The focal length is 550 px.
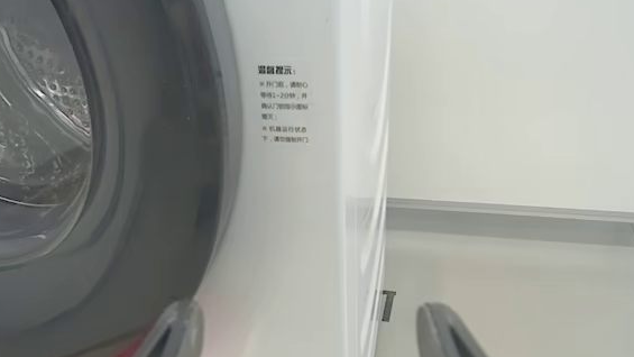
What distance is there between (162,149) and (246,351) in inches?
7.32

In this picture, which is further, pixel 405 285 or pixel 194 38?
pixel 405 285

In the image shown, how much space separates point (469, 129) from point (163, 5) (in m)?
0.738

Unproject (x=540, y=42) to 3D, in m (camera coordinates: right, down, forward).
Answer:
(0.317, -0.192, 0.848)

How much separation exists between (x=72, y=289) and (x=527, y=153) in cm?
77.3

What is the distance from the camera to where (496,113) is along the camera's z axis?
0.907 metres

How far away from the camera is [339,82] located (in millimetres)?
301

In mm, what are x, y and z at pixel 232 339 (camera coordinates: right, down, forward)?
(-63, 118, 392)

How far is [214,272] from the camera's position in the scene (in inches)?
14.46

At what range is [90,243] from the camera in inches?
12.96

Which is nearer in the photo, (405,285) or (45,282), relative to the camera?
(45,282)

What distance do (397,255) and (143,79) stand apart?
739mm

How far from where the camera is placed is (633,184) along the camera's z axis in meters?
0.916

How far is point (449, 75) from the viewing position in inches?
35.22

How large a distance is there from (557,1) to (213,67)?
2.260 feet

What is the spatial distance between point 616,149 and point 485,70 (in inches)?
9.56

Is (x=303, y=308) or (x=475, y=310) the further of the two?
(x=475, y=310)

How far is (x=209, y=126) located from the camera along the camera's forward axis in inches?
11.06

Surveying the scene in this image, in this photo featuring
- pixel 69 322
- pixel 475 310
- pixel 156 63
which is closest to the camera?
pixel 156 63

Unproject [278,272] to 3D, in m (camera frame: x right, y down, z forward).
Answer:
(-0.026, 0.061, 0.359)

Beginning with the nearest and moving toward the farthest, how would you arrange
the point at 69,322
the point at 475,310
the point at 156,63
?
the point at 156,63, the point at 69,322, the point at 475,310

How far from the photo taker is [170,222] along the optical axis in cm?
29.6

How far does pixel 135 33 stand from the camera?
0.863 ft
